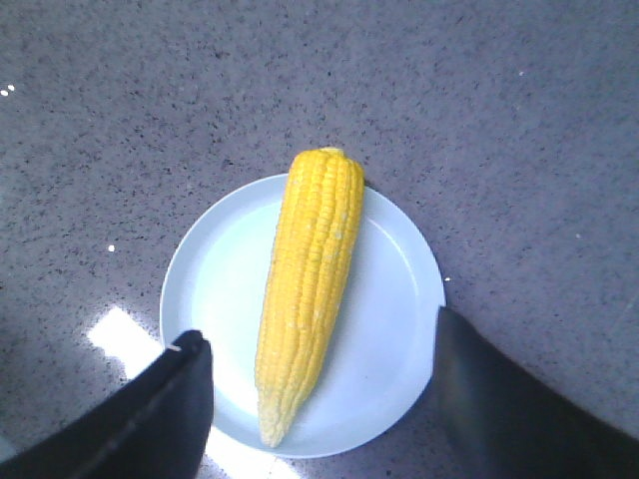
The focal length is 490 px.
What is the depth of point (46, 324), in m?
0.334
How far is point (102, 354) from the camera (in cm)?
32.8
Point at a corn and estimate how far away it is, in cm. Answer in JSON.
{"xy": [318, 225], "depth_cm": 29.3}
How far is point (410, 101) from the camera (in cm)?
38.4
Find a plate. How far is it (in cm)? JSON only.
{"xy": [377, 363], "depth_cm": 32.0}
